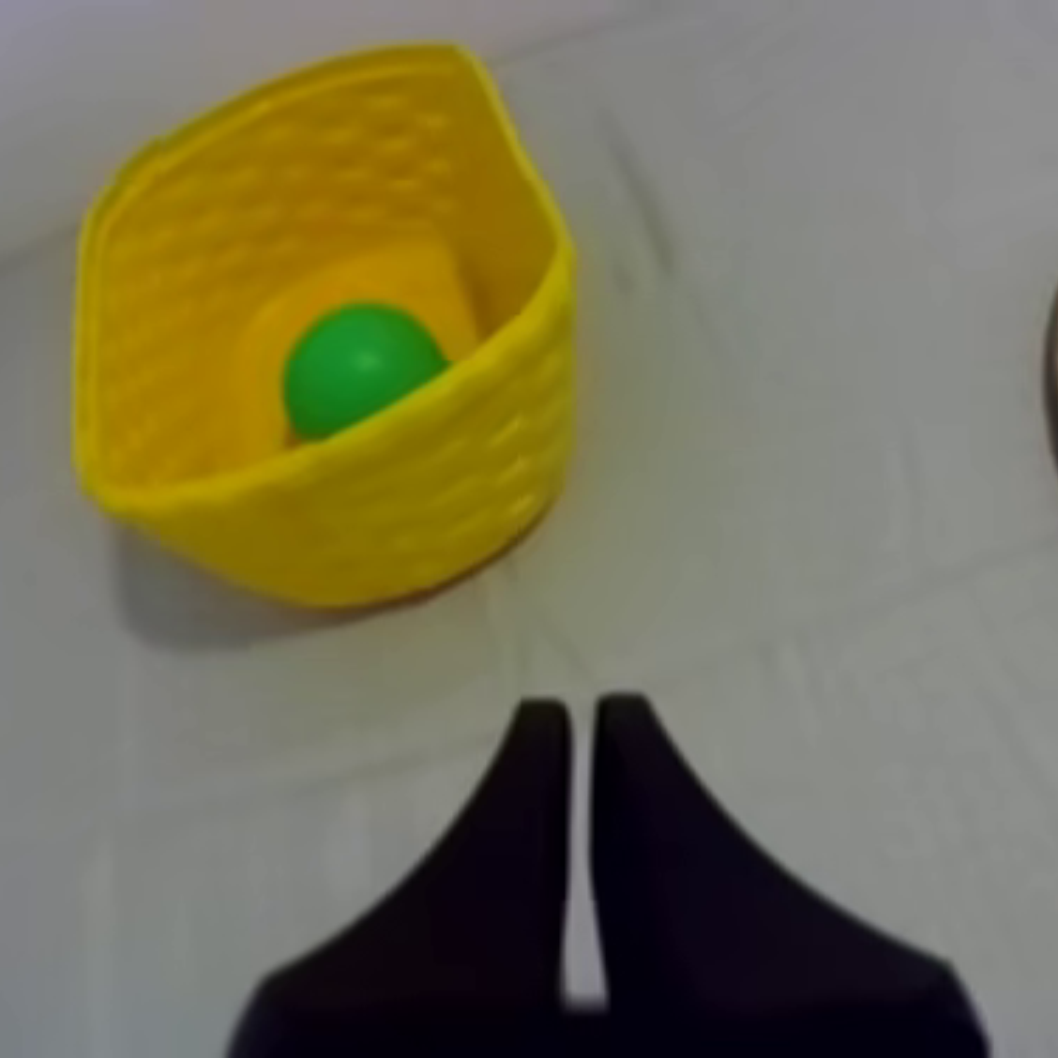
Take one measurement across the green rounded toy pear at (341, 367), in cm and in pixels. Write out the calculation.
Actual size ≈ 6.4 cm
Edge pixels: (284, 401), (418, 324)
Size in the image = √((418 − 284)² + (401 − 324)²) = 155 px
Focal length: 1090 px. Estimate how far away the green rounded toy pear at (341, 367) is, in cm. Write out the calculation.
Depth = focal length × actual size / size in the image = 1090 × 6.4 / 155 = 45.0 cm
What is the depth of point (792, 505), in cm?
41.9
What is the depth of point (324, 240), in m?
0.52
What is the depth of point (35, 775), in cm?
44.4
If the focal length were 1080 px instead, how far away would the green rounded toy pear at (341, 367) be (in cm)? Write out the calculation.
Depth = focal length × actual size / size in the image = 1080 × 6.4 / 155 = 44.6 cm
